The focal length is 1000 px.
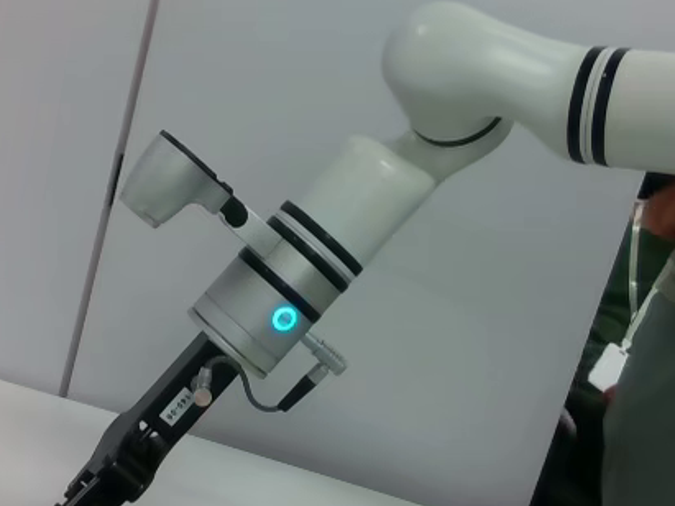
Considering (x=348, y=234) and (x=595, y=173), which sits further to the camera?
(x=595, y=173)

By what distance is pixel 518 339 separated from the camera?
79.2 cm

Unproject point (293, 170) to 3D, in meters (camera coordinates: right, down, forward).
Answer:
(-0.034, -0.064, 0.772)

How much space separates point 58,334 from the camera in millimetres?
793

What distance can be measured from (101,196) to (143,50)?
0.12m

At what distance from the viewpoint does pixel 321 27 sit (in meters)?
0.75

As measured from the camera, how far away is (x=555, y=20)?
753 mm

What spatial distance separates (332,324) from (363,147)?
0.28 m

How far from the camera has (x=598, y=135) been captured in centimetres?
48.6

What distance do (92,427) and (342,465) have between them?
203 millimetres

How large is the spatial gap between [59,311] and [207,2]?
26.8cm

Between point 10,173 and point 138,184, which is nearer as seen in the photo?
point 138,184

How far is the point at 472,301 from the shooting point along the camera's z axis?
31.00 inches

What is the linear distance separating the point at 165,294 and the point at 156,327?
2.8cm

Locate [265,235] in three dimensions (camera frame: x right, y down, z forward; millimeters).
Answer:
(-37, -9, 515)

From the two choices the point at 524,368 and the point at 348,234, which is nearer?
the point at 348,234

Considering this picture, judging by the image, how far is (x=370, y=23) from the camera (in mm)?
754

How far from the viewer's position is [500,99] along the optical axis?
1.648 ft

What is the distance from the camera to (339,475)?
807 mm

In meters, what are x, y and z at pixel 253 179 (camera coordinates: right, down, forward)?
(-0.065, -0.057, 0.773)

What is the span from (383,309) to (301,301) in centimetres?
28.8
